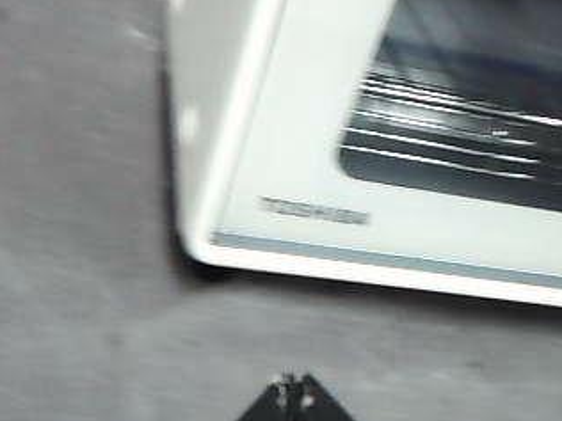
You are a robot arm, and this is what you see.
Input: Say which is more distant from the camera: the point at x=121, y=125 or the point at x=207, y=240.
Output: The point at x=121, y=125.
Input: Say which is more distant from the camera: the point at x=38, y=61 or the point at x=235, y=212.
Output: The point at x=38, y=61.
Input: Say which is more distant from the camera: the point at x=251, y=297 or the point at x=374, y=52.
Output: The point at x=251, y=297.
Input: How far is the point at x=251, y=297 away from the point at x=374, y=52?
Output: About 11.1 cm.
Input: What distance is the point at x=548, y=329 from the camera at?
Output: About 35.1 cm.
